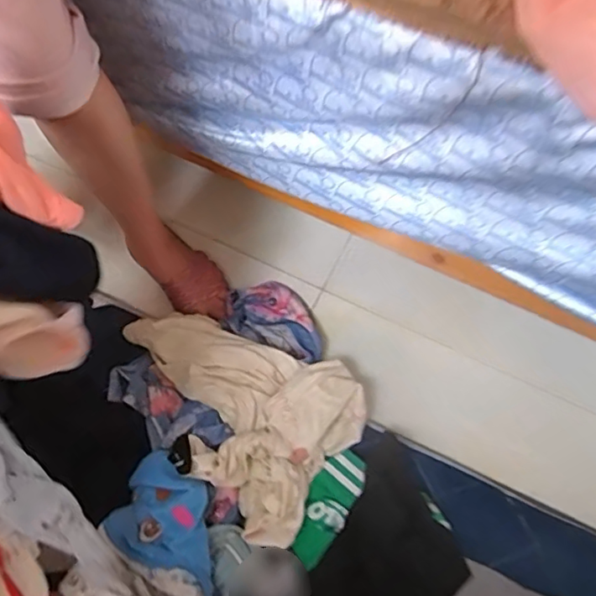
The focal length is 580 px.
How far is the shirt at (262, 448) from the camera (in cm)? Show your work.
Edges: (126, 326), (299, 531)
True span ~ 34.9 cm
Span in pixels = sqrt((299 - 126)**2 + (531 - 326)**2) = 268 px
Distance from the camera = focal length * true span / span in pixels = 580 * 34.9 / 268 = 75.5 cm
